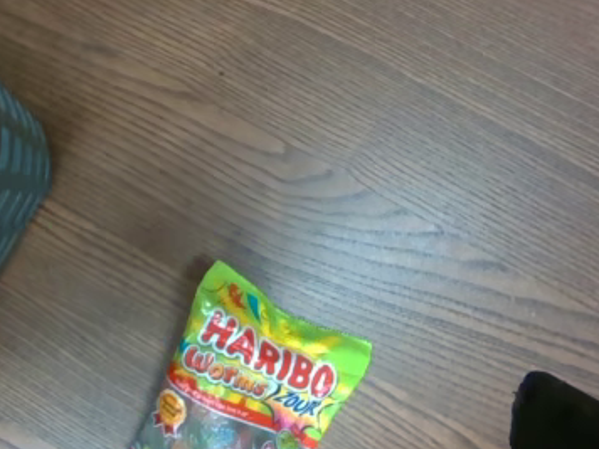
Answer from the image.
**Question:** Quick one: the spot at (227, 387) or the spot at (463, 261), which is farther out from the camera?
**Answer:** The spot at (463, 261)

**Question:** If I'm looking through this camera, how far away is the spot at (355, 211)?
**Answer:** 16.5 in

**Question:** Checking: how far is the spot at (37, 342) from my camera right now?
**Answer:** 15.3 in

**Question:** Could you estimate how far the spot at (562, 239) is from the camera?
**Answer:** 17.2 in

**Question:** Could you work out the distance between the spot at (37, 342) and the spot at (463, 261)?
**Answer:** 12.8 in

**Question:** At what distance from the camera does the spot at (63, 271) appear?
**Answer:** 15.4 in

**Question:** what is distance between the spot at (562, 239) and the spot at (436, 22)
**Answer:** 7.4 in

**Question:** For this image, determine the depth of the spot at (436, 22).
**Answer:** 16.8 in

